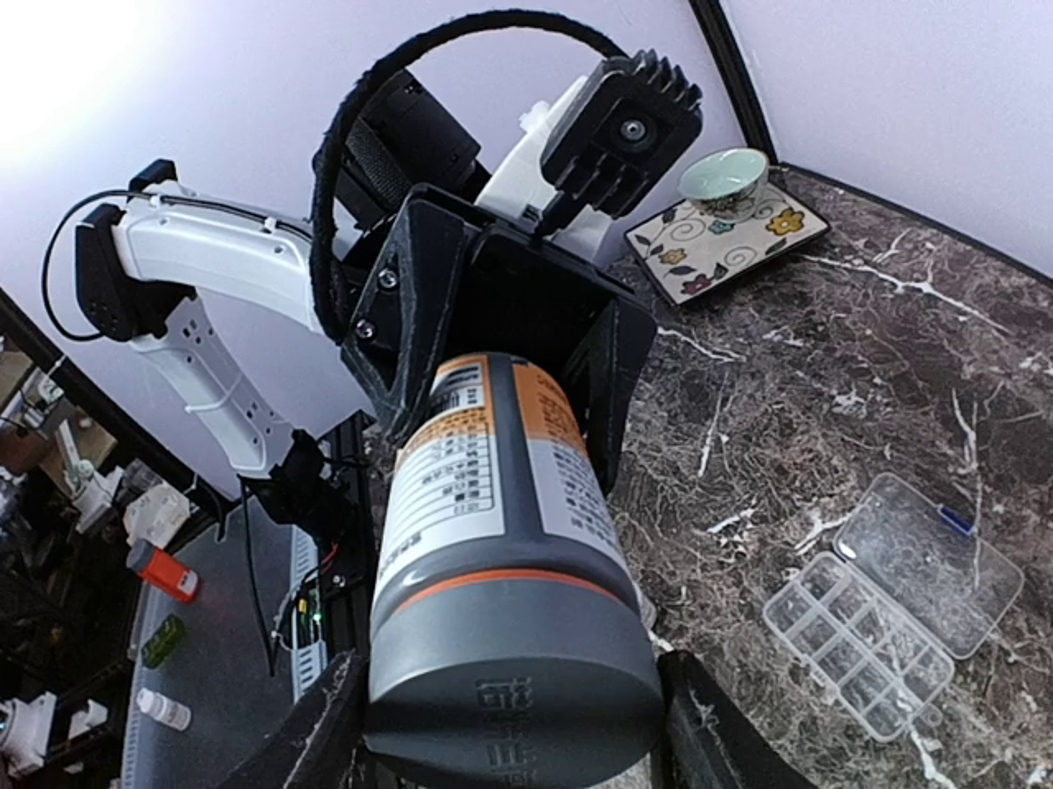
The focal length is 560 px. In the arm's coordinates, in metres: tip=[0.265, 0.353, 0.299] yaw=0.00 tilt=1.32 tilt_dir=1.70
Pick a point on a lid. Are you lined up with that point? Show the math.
Lid: pixel (912, 546)
Where the gripper would land if it went straight down: (513, 681)
Offset right in the picture ≈ 0.156 m
Offset up in the picture ≈ 0.126 m
Picture right, in the arm's axes = (cos(yaw), sin(yaw)) = (cos(0.00), sin(0.00)) = (1.000, 0.000)
Picture up, in the arm's axes = (-sin(yaw), cos(yaw)) = (0.000, 1.000)
Move = offset right × picture right + offset up × picture up = 0.156 × (1.000, 0.000) + 0.126 × (0.000, 1.000) = (0.156, 0.126) m
New position = tip + move = (0.265, 0.353) + (0.156, 0.126) = (0.421, 0.479) m
Distance to move = √(0.156² + 0.126²) = 0.201 m
Lined up (within 0.02 m)? 0.201 ≥ 0.02, so no
